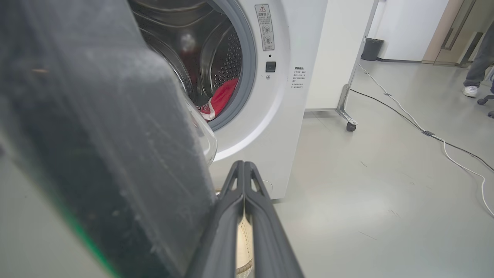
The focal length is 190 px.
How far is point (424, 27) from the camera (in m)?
2.711
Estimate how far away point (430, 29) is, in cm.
273.8
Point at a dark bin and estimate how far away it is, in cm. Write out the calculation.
Location: (373, 48)
Edge pixels: (369, 60), (375, 39)
Size in the image = √((375 − 369)² + (60 − 39)²) = 22 px
True size ≈ 30.5 cm
Distance from the camera = focal length × true size ÷ size in the image = 190 × 30.5 ÷ 22 = 263.4 cm
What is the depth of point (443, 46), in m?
2.898
